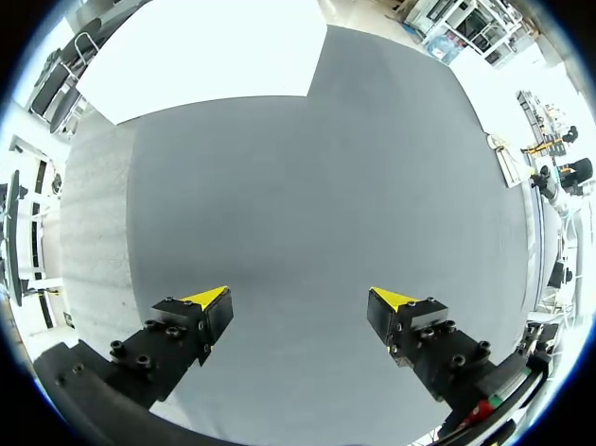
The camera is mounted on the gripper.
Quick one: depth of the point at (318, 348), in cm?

25.1 centimeters

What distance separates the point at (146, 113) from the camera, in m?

0.236 meters

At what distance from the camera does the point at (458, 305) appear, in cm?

29.5 centimeters

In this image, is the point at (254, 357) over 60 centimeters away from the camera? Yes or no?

no

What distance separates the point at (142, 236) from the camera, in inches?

9.1 inches

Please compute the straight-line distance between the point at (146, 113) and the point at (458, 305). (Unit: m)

0.712 meters

